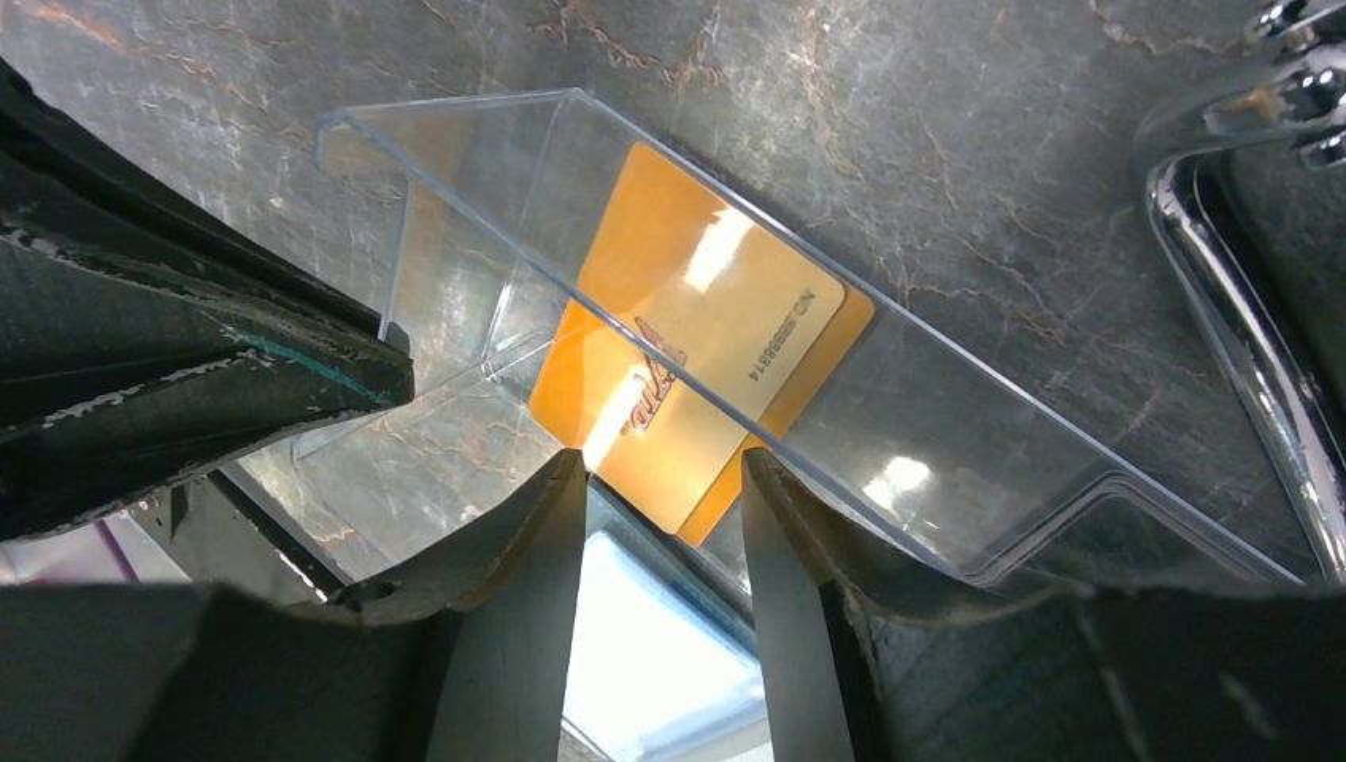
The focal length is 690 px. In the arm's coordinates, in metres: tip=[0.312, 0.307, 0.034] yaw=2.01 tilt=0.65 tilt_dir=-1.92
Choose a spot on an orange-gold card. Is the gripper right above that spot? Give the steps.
Orange-gold card: at (749, 316)
Going straight down, the gripper lands at: (708, 419)
Gap right in the image ≈ 0.009 m
Gap up in the image ≈ 0.028 m
Image right, in the arm's axes = (cos(yaw), sin(yaw)) = (cos(2.01), sin(2.01)) = (-0.425, 0.905)
Image up, in the arm's axes = (-sin(yaw), cos(yaw)) = (-0.905, -0.425)
Move = gap right · image right + gap up · image up = 0.009 · (-0.425, 0.905) + 0.028 · (-0.905, -0.425) = (-0.029, -0.004) m
Goal = tip + move = (0.312, 0.307) + (-0.029, -0.004) = (0.283, 0.303) m
Distance to move = √((-0.029)² + (-0.004)²) = 0.029 m
Lined up (within 0.02 m)? 0.029 ≥ 0.02, so no
